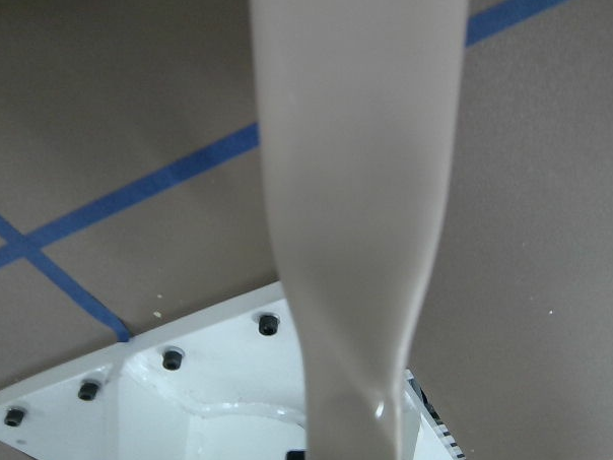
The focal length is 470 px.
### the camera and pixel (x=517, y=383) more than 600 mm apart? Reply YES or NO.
NO

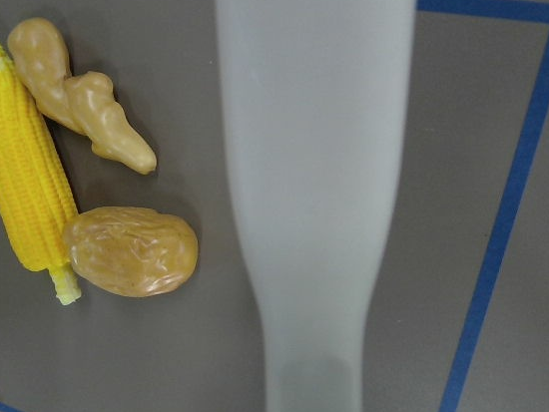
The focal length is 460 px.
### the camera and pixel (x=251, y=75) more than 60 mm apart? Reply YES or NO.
YES

